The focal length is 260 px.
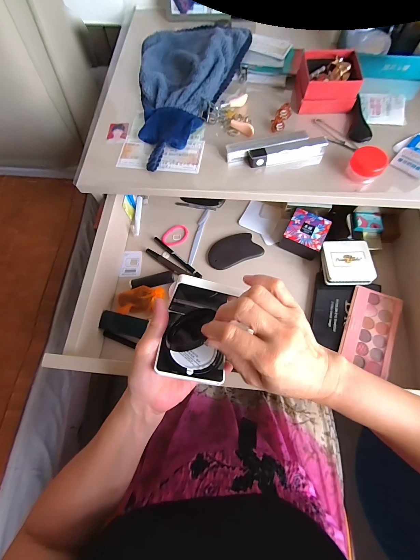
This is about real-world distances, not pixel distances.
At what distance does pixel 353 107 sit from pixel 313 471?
62.6cm

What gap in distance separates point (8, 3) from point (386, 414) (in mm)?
816

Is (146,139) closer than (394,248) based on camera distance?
Yes

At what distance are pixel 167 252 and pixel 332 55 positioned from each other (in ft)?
1.43

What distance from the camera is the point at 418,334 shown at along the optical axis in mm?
398

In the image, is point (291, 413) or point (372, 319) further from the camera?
point (291, 413)

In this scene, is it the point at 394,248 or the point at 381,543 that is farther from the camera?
the point at 381,543

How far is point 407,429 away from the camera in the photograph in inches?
8.99

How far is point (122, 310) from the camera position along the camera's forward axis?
0.44m

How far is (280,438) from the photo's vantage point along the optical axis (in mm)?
453

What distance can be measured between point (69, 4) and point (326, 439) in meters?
1.07

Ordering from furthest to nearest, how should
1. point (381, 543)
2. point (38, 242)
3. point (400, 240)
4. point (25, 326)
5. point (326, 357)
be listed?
1. point (381, 543)
2. point (38, 242)
3. point (25, 326)
4. point (400, 240)
5. point (326, 357)

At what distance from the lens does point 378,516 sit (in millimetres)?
834

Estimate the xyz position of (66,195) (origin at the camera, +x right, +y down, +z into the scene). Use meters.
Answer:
(-0.399, -0.234, 0.709)

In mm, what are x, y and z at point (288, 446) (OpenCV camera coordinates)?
(140, 296, 457)

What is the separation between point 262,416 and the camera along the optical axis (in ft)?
1.71

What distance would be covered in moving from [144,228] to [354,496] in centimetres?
112.7

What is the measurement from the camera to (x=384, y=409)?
0.760ft

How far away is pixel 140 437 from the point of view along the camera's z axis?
0.29m

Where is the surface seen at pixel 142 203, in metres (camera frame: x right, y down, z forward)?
(-0.143, -0.161, 0.542)

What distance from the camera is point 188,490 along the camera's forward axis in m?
0.29

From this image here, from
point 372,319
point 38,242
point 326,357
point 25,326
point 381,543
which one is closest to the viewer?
point 326,357

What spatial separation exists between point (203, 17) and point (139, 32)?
5.65 inches
